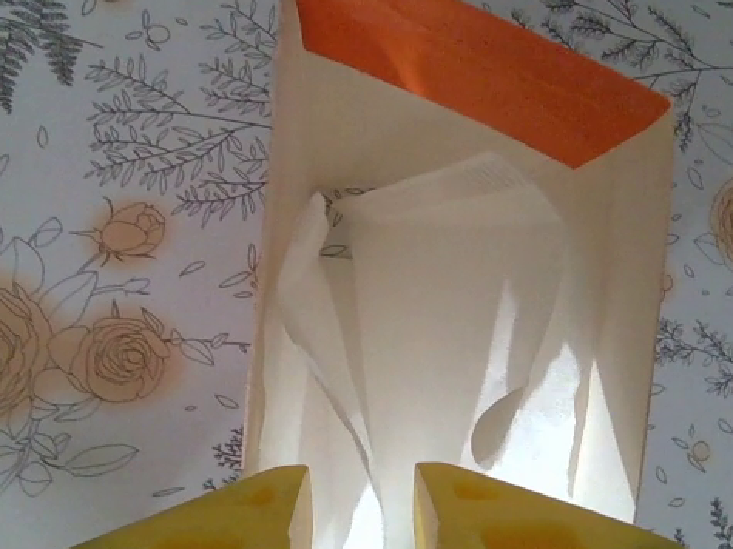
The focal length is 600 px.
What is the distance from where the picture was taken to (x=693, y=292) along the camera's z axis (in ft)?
0.769

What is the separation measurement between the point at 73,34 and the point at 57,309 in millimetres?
87

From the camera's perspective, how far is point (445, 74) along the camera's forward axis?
80mm

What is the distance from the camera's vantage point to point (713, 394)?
23.4 centimetres

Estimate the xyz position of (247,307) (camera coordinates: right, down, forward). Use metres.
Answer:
(-0.038, 0.011, 0.194)

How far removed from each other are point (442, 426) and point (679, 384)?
9.8cm

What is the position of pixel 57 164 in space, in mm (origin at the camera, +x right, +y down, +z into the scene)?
(-95, -34, 183)

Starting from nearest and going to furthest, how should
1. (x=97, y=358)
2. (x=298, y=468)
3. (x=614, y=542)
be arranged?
(x=614, y=542), (x=298, y=468), (x=97, y=358)

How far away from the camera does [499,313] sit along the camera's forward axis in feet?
0.674

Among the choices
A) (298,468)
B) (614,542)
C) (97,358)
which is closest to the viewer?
(614,542)

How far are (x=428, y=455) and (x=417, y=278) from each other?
5.9 cm

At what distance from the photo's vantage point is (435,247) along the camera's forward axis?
0.204 meters

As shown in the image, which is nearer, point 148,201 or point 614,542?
point 614,542

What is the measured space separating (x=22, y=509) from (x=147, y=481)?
3.6 centimetres

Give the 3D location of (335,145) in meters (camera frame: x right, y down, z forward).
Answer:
(-0.010, -0.041, 0.193)

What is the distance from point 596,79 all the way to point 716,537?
0.223 metres

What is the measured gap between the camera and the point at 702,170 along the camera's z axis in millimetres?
239

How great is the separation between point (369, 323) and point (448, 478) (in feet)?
0.387

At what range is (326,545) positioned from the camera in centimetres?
19.4

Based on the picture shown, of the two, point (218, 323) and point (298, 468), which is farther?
point (218, 323)

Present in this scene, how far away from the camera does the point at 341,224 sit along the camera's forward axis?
0.657 ft

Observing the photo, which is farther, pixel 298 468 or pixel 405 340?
pixel 405 340

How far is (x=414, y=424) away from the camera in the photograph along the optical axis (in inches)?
7.96
